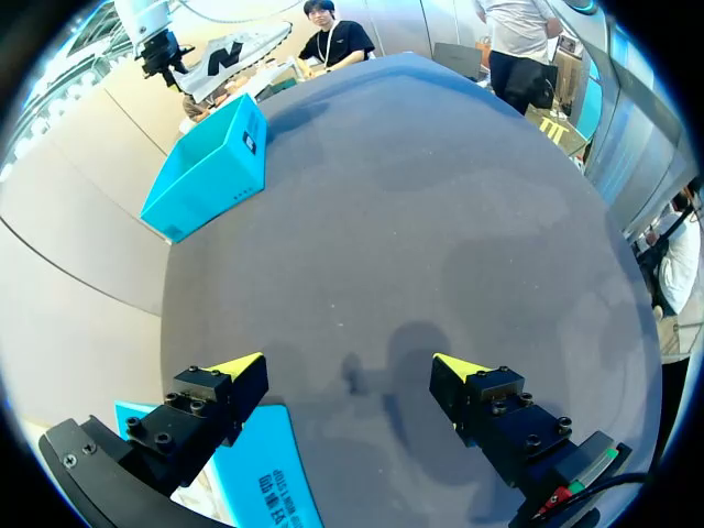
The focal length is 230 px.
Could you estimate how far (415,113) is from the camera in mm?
428

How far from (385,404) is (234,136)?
1.702 ft

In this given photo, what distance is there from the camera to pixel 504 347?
219 millimetres

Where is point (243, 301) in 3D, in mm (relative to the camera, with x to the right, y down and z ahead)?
(-173, 53, 349)

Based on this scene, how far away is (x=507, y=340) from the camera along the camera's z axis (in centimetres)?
22.1

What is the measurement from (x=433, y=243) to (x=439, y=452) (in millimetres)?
268

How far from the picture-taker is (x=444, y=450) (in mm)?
190

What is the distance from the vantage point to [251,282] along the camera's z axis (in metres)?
0.360

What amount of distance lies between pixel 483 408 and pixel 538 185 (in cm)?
40.4

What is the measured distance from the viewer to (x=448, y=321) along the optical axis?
253 mm

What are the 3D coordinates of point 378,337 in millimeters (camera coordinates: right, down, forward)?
(35, 81, 270)

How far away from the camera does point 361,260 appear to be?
31.8 centimetres

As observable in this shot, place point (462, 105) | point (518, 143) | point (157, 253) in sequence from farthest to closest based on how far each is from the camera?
1. point (157, 253)
2. point (462, 105)
3. point (518, 143)

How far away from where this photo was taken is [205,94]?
0.344 m

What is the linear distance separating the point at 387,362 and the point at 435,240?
0.557 feet

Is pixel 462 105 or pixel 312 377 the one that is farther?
pixel 462 105

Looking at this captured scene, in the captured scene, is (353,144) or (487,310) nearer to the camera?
(487,310)

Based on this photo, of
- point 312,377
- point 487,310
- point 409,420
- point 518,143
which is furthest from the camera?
point 518,143

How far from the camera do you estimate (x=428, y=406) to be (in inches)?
8.67

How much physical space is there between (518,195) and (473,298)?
0.645ft

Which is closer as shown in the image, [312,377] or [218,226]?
[312,377]

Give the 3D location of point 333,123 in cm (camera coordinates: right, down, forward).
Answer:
(-3.9, -35.5, 48.8)

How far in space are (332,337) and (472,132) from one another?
457 millimetres
